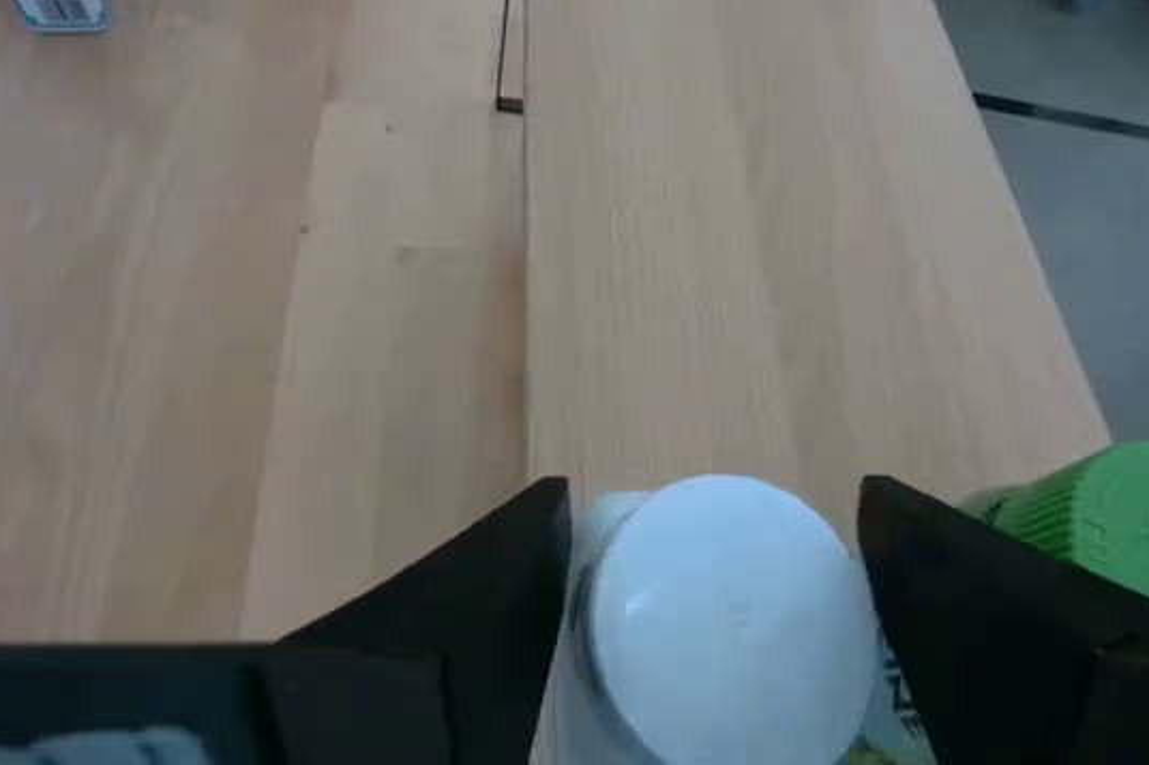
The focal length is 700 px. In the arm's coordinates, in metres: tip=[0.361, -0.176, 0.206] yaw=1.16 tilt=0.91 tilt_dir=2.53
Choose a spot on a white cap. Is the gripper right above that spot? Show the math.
White cap: at (721, 605)
Going straight down, the gripper lands at: (712, 500)
Error right in the image ≈ -0.004 m
Error up in the image ≈ -0.019 m
Image right, in the arm's axes = (cos(yaw), sin(yaw)) = (cos(1.16), sin(1.16)) = (0.399, 0.917)
Image up, in the arm's axes = (-sin(yaw), cos(yaw)) = (-0.917, 0.399)
Move = error right · image right + error up · image up = -0.004 · (0.399, 0.917) + (-0.019) · (-0.917, 0.399) = (0.016, -0.011) m
Goal = tip + move = (0.361, -0.176) + (0.016, -0.011) = (0.377, -0.187) m
Distance to move = √(0.016² + (-0.011)²) = 0.019 m
Lined up (within 0.02 m)? 0.019 < 0.02, so yes
